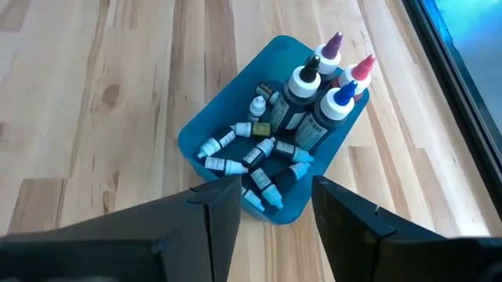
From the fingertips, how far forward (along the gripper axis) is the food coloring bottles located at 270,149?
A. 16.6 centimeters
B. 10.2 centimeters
A.

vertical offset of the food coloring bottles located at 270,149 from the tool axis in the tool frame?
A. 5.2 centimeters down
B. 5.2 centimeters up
A.

